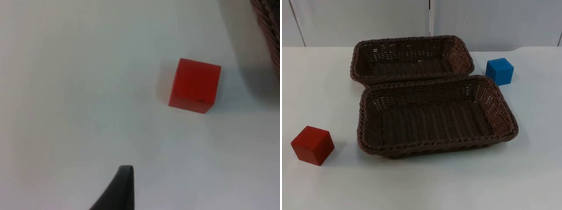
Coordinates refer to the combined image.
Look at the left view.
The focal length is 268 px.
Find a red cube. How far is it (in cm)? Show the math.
Location: (195, 85)
Edges: (190, 110), (200, 61)
Size in pixels = √((200 − 190)² + (110 − 61)²) = 50 px
Real size ≈ 6.4 cm
Distance = focal length × real size / size in pixels = 268 × 6.4 / 50 = 34.3 cm
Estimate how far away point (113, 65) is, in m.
0.371
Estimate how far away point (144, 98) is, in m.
0.360
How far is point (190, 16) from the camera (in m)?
0.387
